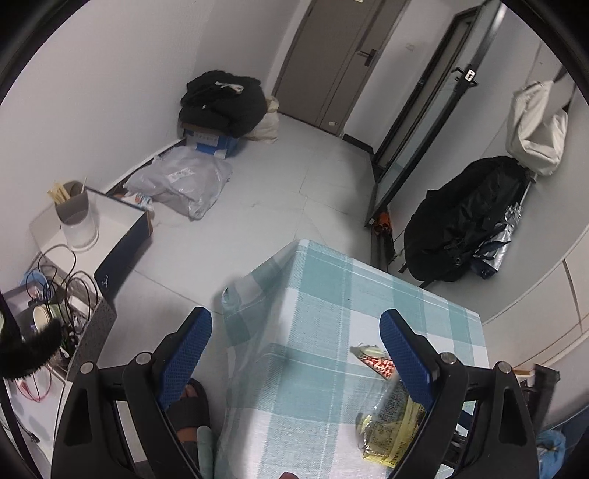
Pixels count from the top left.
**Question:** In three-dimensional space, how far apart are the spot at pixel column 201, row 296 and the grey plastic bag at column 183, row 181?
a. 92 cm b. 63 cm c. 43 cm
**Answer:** c

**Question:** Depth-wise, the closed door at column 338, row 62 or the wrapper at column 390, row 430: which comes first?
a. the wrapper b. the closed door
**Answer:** a

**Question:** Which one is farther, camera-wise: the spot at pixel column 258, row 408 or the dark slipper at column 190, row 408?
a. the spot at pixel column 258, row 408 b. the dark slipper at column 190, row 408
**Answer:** b

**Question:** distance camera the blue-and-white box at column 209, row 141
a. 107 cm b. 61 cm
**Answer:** a

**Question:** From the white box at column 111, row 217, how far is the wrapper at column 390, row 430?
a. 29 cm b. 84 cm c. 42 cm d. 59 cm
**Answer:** b

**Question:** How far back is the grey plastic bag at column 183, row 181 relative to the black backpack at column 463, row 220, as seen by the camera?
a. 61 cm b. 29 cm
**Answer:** b

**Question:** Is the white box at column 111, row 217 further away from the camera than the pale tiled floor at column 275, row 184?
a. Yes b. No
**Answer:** b

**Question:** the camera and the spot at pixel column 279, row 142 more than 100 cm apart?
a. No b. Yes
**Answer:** b

